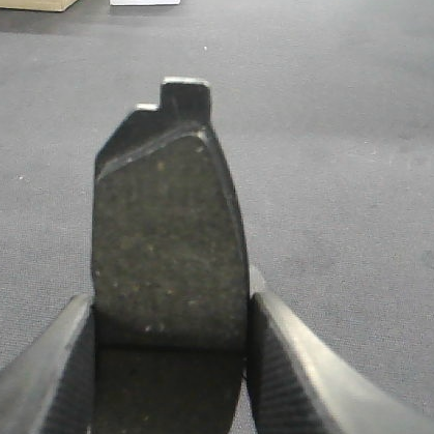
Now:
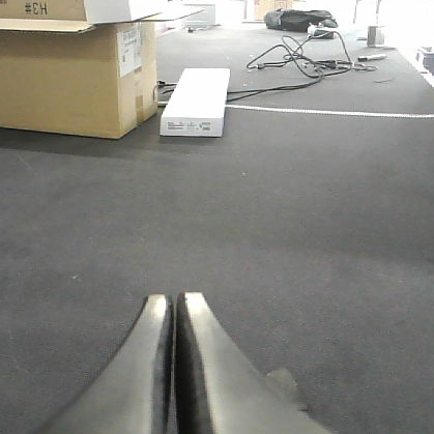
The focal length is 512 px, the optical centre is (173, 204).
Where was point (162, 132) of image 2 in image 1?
[112, 1]
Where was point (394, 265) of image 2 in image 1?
[366, 144]
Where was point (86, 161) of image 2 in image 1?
[27, 40]
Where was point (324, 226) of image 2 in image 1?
[293, 104]
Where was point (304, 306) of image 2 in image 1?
[272, 195]
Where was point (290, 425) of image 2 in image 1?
on the gripper
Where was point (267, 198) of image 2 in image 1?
[231, 75]
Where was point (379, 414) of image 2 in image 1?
[350, 306]
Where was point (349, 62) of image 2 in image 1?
out of view
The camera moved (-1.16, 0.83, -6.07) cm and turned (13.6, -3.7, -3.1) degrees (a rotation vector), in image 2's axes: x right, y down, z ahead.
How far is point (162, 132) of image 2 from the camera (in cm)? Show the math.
In image 1: (112, 1)
Lens distortion: small
With the camera's turn undone = (112, 1) rotated by (-13.6, 3.7, 3.1) degrees = (155, 131)
Shift in x = 155 - 162 = -7 px, too small to triangulate
Estimated depth ≈ 115.9 cm
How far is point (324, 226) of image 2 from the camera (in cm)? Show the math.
In image 1: (293, 104)
Lens distortion: small
With the camera's turn undone = (293, 104) rotated by (-13.6, 3.7, 3.1) degrees = (328, 234)
Shift in y = 234 - 226 = 8 px, too small to triangulate
Estimated depth ≈ 75.3 cm
